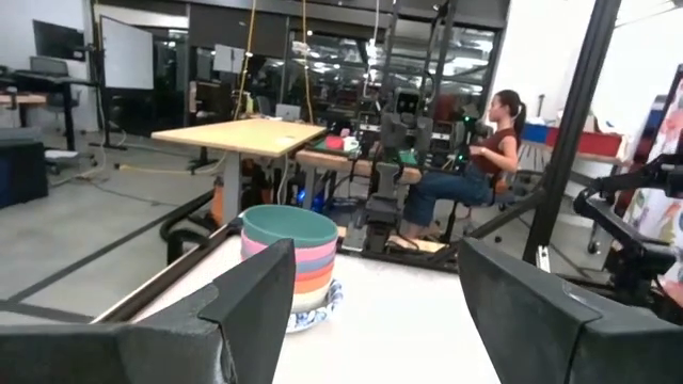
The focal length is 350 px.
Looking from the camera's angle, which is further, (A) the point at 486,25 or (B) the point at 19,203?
(A) the point at 486,25

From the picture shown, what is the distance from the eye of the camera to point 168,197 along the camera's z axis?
13.350ft

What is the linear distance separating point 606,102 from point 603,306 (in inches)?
175.96

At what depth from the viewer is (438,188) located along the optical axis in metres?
2.658

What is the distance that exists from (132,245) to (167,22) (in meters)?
3.397

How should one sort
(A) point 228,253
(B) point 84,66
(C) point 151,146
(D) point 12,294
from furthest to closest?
(C) point 151,146
(B) point 84,66
(D) point 12,294
(A) point 228,253

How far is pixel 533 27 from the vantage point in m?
4.369

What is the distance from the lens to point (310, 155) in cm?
257.2

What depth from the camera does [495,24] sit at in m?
4.551

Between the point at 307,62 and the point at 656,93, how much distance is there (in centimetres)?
386.9

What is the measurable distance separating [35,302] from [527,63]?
535.6cm

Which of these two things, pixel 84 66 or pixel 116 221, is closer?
pixel 116 221

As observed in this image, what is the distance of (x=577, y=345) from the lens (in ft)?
0.192

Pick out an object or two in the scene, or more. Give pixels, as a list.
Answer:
- seated person [476,160]

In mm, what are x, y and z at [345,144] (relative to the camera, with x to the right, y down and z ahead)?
(1, -405, 2745)

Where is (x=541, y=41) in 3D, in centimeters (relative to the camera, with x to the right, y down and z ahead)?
(249.9, -196.7, 435.3)

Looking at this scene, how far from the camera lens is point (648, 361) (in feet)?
0.152

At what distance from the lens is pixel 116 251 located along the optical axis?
9.077ft
